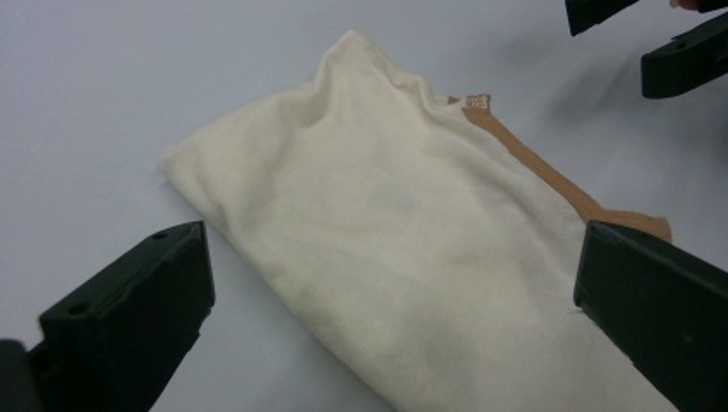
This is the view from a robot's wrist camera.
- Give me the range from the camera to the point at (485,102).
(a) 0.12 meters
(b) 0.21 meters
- b
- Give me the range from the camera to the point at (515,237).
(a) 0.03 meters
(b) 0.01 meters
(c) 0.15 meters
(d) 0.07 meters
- c
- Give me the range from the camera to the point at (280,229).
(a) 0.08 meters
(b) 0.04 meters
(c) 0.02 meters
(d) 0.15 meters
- d
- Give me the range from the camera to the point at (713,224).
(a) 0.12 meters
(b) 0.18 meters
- b
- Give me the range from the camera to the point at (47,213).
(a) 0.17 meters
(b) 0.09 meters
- a
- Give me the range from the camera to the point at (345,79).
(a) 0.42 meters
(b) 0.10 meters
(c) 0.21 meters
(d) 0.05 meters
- c
